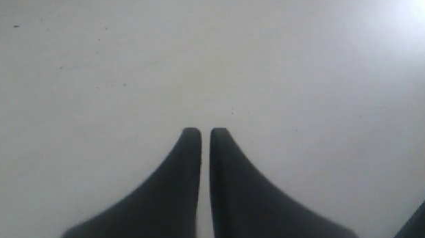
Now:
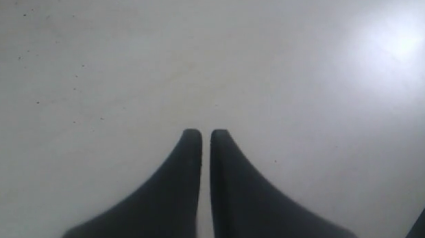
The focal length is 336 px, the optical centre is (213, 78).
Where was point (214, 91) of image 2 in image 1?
[237, 59]
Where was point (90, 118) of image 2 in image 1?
[111, 85]
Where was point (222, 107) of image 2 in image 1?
[244, 76]
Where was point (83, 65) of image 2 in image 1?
[104, 28]
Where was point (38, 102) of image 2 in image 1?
[60, 66]
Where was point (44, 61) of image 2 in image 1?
[65, 23]
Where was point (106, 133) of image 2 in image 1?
[127, 100]
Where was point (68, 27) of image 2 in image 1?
out of view
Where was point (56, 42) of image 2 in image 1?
[77, 1]
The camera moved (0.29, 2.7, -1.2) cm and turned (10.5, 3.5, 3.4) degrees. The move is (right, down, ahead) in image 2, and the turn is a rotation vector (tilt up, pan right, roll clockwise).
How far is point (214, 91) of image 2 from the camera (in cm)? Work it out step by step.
Match in image 1: (237, 59)
Lens distortion: small
Without the rotation = (237, 59) rotated by (-10.5, -3.5, -3.4) degrees = (217, 120)
Parallax in y = 120 - 91 = 29 px
Pixels from centre = 120 - 78 = 42 px
Depth = (focal length × move down - pixels from centre × move ahead) / parallax = (336 × 2.7 - 42 × (-1.2)) / 29 = (907.2 - (-50.4)) / 29 = 957.6 / 29 = 33.0 cm
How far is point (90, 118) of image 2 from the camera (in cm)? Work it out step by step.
Match in image 1: (111, 85)
Lens distortion: small
Without the rotation = (111, 85) rotated by (-10.5, -3.5, -3.4) degrees = (88, 155)
Parallax in y = 155 - 118 = 37 px
Pixels from centre = 155 - 78 = 77 px
Depth = (focal length × move down - pixels from centre × move ahead) / parallax = (336 × 2.7 - 77 × (-1.2)) / 37 = (907.2 - (-92.4)) / 37 = 999.6 / 37 = 27.0 cm
